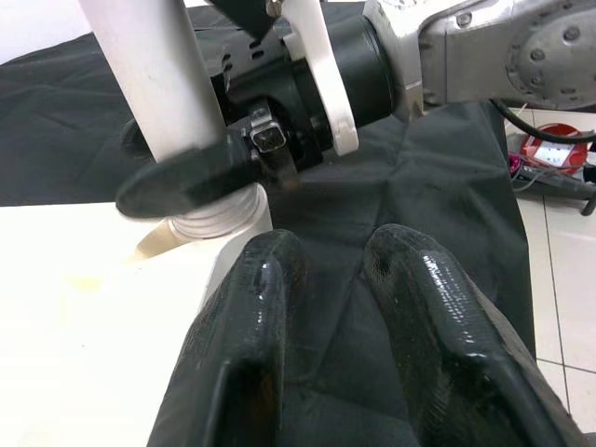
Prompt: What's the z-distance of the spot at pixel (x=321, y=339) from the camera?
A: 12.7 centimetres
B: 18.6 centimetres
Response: B

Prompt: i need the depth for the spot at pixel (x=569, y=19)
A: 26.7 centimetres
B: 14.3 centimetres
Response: B

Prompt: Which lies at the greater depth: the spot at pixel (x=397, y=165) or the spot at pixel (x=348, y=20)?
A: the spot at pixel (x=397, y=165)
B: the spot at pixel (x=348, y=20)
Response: A

